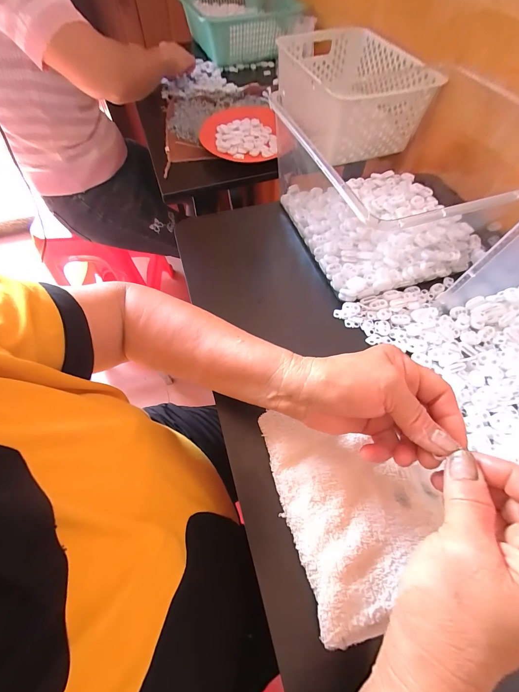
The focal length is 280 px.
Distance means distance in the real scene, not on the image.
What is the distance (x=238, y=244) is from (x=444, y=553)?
1.503 ft

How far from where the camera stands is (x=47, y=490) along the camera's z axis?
0.500 ft

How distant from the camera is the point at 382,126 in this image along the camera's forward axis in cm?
52.4

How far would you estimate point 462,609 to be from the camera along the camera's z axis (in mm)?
142

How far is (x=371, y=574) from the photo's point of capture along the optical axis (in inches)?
9.19

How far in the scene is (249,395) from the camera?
0.26 metres

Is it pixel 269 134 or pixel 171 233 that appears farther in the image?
pixel 171 233

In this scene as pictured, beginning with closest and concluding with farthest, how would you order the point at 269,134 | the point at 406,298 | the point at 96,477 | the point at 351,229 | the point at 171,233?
the point at 96,477 → the point at 406,298 → the point at 351,229 → the point at 269,134 → the point at 171,233

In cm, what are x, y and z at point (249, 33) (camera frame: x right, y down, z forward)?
(-3.3, -84.8, 77.2)

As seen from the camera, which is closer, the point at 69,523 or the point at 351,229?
the point at 69,523

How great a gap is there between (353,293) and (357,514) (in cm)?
25.5

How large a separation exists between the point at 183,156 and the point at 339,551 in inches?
26.82

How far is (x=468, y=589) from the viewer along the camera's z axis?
0.14 metres

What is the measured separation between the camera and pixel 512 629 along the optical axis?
133mm

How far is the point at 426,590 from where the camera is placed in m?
0.15

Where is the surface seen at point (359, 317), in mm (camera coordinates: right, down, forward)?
(129, -38, 379)

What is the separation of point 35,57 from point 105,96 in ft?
0.36

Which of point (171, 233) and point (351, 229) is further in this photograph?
point (171, 233)

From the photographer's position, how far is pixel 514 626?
0.436 feet

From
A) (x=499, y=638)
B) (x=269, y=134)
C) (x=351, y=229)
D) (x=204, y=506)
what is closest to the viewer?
(x=499, y=638)

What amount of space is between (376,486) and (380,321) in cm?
20.0

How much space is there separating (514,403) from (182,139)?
705 mm

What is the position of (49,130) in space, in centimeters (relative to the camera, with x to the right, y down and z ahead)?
(-45.8, -46.7, 58.4)
